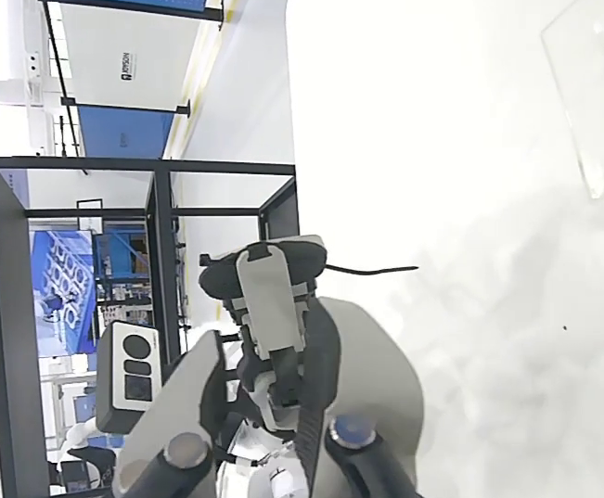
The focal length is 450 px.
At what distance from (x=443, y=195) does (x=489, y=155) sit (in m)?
0.052

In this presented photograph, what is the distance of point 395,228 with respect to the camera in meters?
0.425

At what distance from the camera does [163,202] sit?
99.4 centimetres

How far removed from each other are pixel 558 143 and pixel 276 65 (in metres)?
2.259

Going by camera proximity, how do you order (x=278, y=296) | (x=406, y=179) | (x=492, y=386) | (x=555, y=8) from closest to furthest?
(x=278, y=296)
(x=555, y=8)
(x=492, y=386)
(x=406, y=179)

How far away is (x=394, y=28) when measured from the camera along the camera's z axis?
43.7cm

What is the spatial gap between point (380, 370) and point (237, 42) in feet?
10.261

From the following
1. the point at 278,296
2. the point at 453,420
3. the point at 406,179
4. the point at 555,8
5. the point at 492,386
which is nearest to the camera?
the point at 278,296

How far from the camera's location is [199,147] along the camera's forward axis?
395.4 cm

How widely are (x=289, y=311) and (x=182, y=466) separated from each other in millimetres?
125

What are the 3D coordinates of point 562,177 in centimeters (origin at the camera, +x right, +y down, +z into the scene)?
(15.0, -3.9, 27.6)

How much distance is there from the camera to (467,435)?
33.5 centimetres

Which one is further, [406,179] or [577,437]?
[406,179]

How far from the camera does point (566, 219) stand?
0.273 metres

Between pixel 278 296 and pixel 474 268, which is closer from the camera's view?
pixel 278 296

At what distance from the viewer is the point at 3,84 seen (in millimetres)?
4766

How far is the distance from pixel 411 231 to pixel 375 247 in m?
0.056

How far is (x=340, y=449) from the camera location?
79 mm

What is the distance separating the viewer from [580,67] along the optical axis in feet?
0.879

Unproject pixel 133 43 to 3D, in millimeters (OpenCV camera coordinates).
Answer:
(-1208, -1405, 3220)

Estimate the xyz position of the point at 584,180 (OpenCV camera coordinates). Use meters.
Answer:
(0.156, -0.036, 0.263)

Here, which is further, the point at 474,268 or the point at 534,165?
the point at 474,268

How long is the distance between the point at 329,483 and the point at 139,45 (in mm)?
3689
